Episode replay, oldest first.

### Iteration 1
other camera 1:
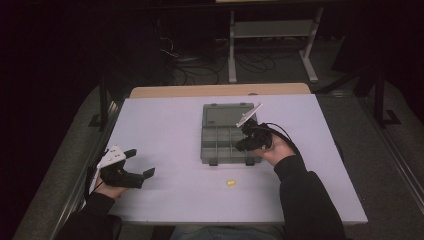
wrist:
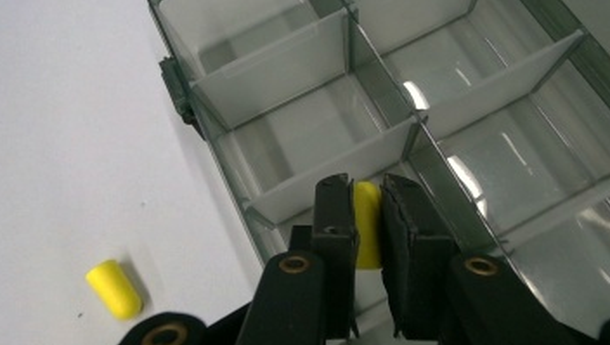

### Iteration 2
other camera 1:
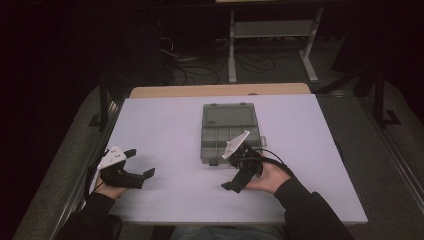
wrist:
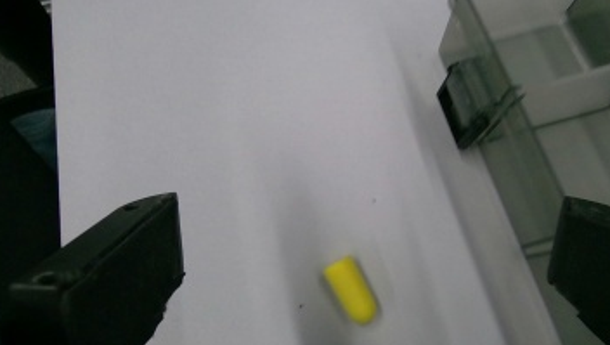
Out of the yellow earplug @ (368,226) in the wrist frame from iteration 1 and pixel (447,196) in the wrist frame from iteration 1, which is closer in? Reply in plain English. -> Looks like the yellow earplug @ (368,226) in the wrist frame from iteration 1.
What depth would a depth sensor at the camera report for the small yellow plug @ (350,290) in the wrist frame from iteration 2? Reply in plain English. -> The depth is 5.3 in.
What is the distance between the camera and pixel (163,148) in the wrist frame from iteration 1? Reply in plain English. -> It's roughly 7.0 in from the lens.
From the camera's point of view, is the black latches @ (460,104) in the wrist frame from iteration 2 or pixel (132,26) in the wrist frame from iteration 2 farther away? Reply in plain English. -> Pixel (132,26) in the wrist frame from iteration 2 is further away.
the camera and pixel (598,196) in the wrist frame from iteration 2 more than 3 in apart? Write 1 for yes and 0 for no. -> 1
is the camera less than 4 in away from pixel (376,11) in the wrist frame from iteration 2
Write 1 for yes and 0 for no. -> 0
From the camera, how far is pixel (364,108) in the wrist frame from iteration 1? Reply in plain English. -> It's 6.6 in away.
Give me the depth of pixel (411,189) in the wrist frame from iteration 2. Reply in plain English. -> 6.1 in, roughly.
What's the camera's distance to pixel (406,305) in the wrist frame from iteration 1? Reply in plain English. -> I'd say 2.8 in.
